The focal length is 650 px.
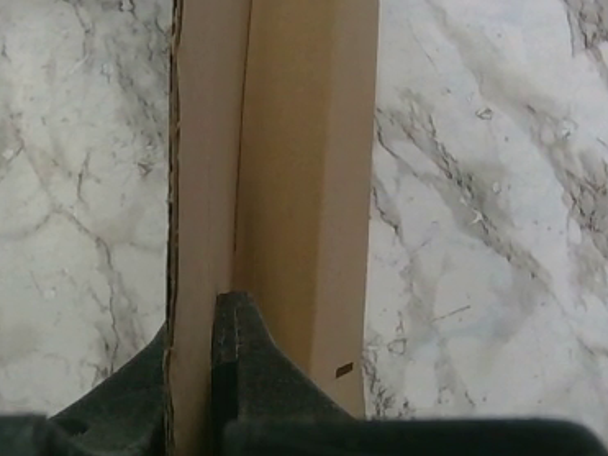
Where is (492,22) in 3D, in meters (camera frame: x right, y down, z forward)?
(0.106, -0.116, 0.373)

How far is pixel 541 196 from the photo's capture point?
1.178 feet

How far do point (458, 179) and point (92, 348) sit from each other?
216mm

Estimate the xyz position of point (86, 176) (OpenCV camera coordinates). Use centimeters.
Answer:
(-12.0, -2.8, 34.7)

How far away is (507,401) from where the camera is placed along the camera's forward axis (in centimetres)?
34.1

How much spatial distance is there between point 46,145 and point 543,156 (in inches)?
10.77

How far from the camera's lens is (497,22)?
0.373 meters

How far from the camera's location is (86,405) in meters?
0.079

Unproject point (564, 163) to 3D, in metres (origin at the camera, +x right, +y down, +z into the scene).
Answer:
(0.141, -0.035, 0.362)

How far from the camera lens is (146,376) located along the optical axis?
9.2 cm

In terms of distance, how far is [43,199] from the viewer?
344mm

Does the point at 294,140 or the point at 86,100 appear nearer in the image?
the point at 294,140

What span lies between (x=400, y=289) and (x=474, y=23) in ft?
0.514

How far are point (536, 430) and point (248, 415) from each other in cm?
4.7

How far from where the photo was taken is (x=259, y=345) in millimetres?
106

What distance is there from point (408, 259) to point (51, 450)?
32.4cm

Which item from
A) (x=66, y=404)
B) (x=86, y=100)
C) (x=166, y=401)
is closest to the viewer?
(x=166, y=401)

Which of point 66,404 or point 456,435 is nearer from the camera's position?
point 456,435

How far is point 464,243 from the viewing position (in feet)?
1.157

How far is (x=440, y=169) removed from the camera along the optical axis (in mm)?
358

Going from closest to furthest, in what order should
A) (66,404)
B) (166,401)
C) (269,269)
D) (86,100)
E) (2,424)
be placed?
(2,424) < (166,401) < (269,269) < (66,404) < (86,100)

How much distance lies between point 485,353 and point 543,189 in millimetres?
94
